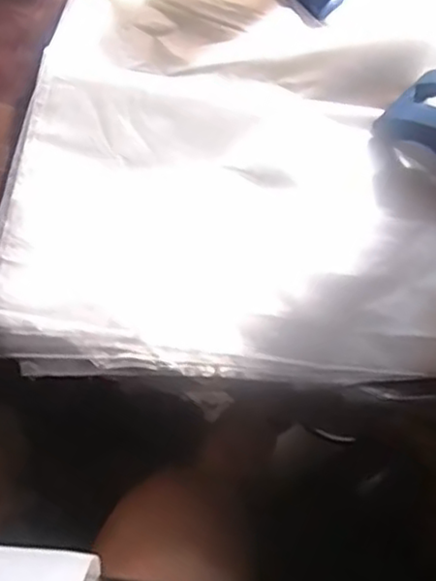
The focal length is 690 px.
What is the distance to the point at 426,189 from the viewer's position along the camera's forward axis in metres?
0.468

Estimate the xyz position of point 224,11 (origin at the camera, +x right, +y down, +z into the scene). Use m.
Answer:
(0.005, -0.225, 0.532)

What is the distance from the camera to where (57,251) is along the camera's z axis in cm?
41.9

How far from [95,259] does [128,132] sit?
9.4cm

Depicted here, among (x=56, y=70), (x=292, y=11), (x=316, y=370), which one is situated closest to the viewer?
(x=316, y=370)

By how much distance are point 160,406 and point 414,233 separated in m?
0.518

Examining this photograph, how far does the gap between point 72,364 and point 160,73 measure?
0.738ft

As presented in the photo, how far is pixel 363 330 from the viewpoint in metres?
0.421

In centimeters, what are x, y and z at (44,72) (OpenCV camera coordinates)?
(-12.1, -15.2, 45.7)

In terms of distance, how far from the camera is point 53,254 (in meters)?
0.418

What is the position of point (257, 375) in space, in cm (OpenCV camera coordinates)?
(2.1, 4.7, 40.6)

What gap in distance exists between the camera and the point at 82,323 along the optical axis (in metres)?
0.398

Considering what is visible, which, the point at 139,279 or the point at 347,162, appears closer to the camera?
the point at 139,279

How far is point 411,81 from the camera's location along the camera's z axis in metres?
0.507

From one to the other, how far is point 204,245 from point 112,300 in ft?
0.231

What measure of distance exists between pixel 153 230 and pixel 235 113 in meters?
0.111

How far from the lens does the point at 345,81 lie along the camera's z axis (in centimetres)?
50.2

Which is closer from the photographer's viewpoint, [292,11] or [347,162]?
[347,162]

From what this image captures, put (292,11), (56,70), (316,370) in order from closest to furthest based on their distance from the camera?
(316,370)
(56,70)
(292,11)

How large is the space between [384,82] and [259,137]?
0.107m

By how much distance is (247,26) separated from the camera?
52.5 centimetres

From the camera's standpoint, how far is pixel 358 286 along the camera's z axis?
0.435 m

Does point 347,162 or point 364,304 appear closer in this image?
point 364,304
